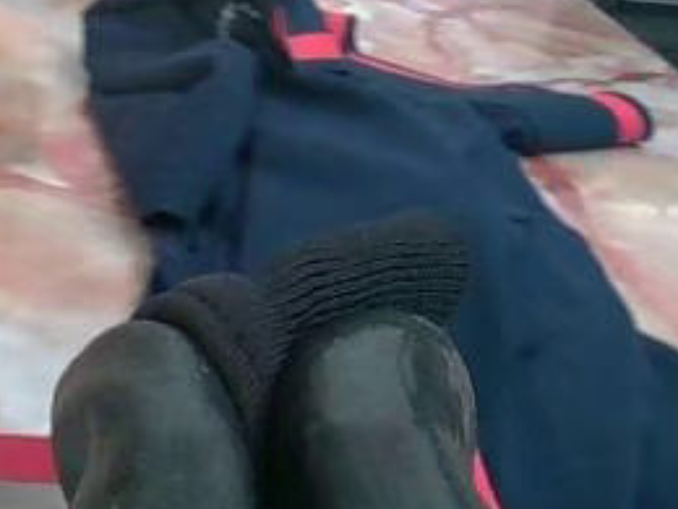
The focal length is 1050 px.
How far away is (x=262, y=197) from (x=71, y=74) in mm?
192

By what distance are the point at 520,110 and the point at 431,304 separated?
0.405 metres

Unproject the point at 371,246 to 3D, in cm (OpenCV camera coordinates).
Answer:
(0.3, -0.1, 10.4)

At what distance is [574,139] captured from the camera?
512mm

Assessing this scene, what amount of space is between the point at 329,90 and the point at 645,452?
195 millimetres

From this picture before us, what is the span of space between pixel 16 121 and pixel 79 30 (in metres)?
0.146

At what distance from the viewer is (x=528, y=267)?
0.348 metres

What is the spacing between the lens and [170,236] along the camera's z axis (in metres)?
0.341

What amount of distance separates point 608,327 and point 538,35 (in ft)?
1.402

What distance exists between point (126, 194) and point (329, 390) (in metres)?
0.306

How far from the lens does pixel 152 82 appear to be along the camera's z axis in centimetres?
42.5

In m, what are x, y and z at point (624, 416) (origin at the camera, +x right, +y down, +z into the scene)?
(0.075, 0.044, 0.293)

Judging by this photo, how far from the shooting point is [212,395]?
0.082m

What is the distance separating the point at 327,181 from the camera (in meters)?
0.371

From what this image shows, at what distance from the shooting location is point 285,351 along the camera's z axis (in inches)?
3.53

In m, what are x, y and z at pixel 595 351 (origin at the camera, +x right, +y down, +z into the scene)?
(0.073, 0.029, 0.314)

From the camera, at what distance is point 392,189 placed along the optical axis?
0.372 m

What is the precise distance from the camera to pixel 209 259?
333 mm
